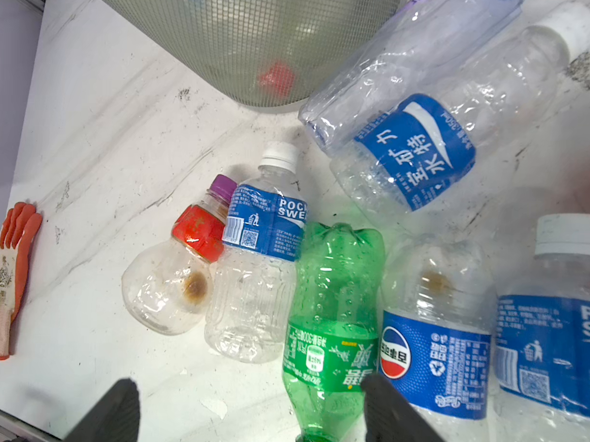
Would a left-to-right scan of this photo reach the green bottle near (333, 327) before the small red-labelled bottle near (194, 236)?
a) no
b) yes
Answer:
a
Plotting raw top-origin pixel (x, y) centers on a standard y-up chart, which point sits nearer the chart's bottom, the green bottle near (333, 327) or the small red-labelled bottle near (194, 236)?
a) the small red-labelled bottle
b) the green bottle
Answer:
a
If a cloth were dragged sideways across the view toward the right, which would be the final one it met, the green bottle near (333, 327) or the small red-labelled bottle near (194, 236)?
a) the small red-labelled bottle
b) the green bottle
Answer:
b
